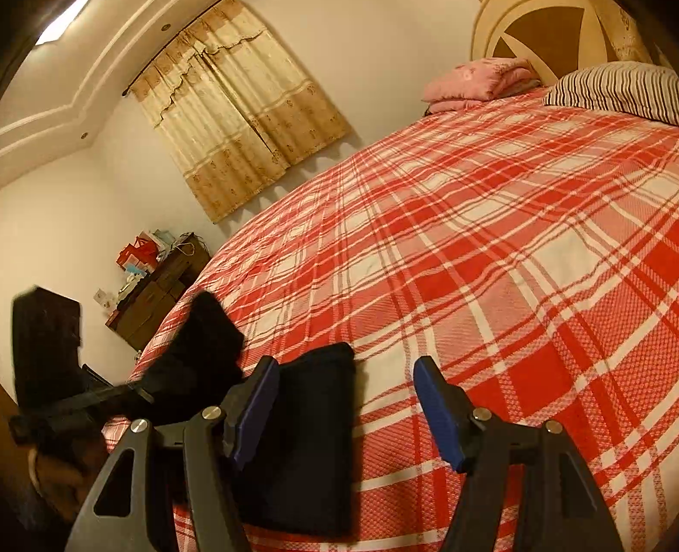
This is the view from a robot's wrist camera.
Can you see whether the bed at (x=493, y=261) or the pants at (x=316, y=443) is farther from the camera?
the bed
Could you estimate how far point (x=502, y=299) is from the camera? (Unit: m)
approx. 0.158 m
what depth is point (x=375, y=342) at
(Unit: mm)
approx. 216 mm
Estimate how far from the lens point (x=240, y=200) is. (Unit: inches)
approx. 90.0 in
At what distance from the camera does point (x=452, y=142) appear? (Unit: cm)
approx. 56.5 cm
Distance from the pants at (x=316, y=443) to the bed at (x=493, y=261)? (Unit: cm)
approx. 19.6 cm
